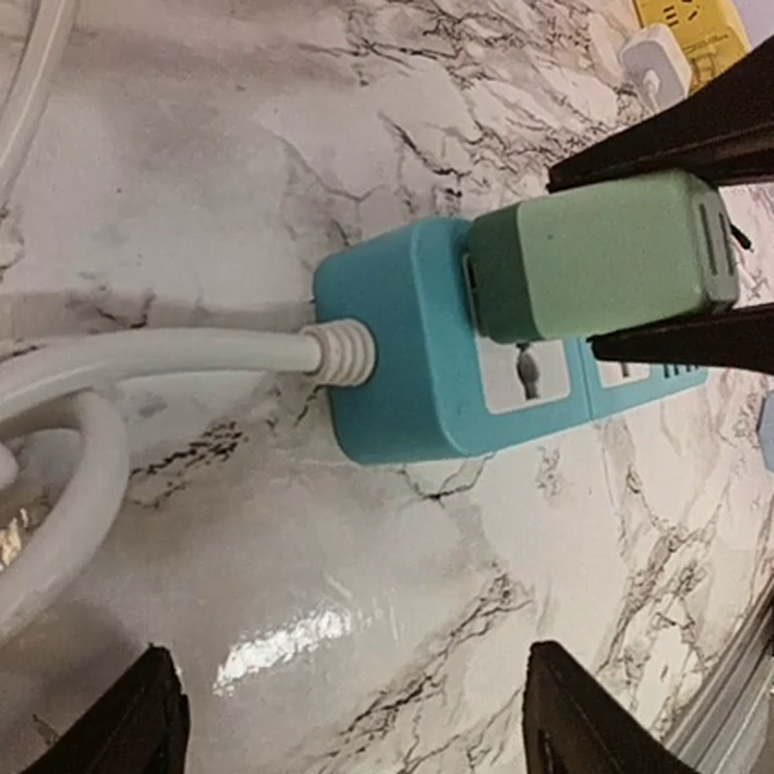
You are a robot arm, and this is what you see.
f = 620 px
If the aim is to nudge the yellow cube at (690, 0) so it ends up nearer the teal power strip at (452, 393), should the gripper contact the yellow cube at (690, 0) on its right or left side from the camera's perspective?
right

Would an on-camera flash light the yellow cube at (690, 0) less strongly than the green plug?
yes

After rotating the image a quarter turn to the right, would the yellow cube at (690, 0) sit above or below the teal power strip?
below

If this photo were printed as a transparency, would the green plug appear on the right or left when viewed face-up?
right

Advising a photographer using on-camera flash on two matching objects: which risks being underexposed, the green plug or the yellow cube at (690, 0)?
the yellow cube

For someone facing the lens head-on, which arm, left or right, would have to reach across their body to touch the green plug?
right

